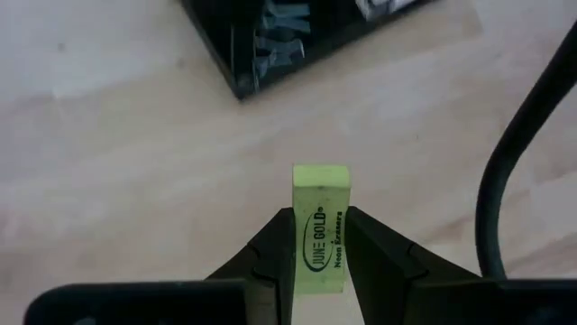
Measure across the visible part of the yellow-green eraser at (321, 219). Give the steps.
Actual size ≈ 4.3 cm
Opposite edges: (321, 165), (321, 292)
Size in the image = 292 - 165 = 127 px
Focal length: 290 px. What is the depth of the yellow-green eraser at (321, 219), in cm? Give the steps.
Distance = focal length * actual size / size in the image = 290 * 4.3 / 127 = 9.8 cm
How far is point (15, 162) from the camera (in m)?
0.199
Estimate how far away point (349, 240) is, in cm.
9.5
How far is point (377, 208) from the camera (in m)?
0.222
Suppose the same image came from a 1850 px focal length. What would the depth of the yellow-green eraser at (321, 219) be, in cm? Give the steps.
Distance = focal length * actual size / size in the image = 1850 * 4.3 / 127 = 62.6 cm
